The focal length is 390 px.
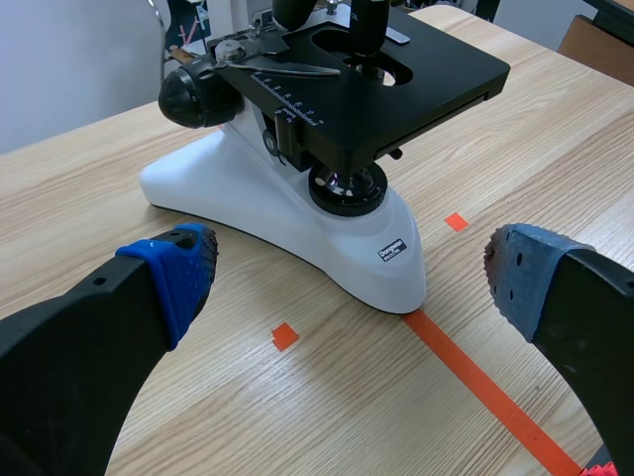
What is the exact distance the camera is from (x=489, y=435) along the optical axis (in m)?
0.281

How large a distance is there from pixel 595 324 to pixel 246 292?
0.297 m

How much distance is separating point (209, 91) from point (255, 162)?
0.252 ft

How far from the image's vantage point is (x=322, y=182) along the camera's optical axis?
0.312m

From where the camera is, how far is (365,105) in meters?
0.210

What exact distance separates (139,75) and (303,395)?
1468 millimetres

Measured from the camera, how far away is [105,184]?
0.431m

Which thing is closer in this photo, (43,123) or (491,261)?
(491,261)

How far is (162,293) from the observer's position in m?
0.097

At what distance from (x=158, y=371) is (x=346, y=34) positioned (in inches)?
11.21

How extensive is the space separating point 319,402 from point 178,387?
0.109 metres

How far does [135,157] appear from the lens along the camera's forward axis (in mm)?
460

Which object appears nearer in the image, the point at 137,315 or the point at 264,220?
the point at 137,315

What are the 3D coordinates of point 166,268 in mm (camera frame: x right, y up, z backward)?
(-38, -6, -97)

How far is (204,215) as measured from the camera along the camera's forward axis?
1.261 feet

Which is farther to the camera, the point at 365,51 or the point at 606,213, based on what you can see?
the point at 606,213

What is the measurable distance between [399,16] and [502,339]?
26.7cm

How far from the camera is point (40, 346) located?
0.211 feet

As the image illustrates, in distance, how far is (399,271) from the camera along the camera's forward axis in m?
0.309

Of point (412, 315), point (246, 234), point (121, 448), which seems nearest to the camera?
point (121, 448)

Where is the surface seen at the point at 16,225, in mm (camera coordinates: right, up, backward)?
(-310, 20, -393)

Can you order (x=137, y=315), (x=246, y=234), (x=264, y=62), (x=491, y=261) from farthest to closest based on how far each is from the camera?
(x=246, y=234) → (x=264, y=62) → (x=491, y=261) → (x=137, y=315)

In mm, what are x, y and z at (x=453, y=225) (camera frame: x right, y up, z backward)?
(138, 20, -405)
